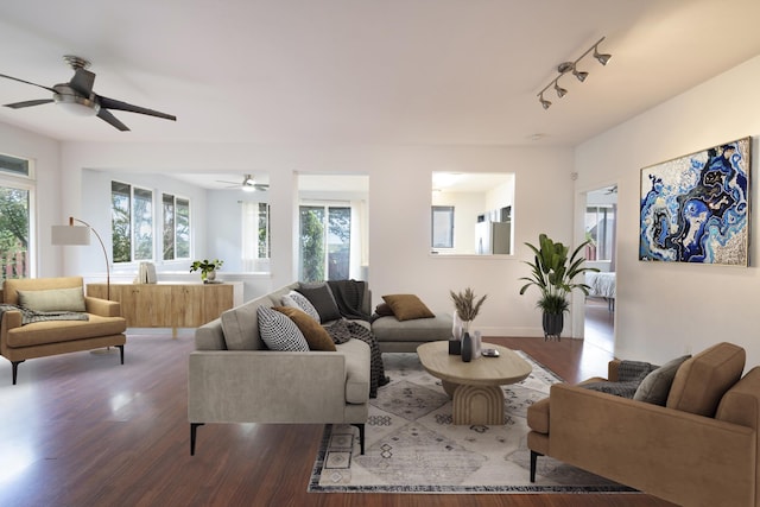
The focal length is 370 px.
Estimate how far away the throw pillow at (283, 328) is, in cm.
235.5
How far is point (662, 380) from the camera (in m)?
1.758
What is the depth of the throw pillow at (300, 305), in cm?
347.1
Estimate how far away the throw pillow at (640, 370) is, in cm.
243.9
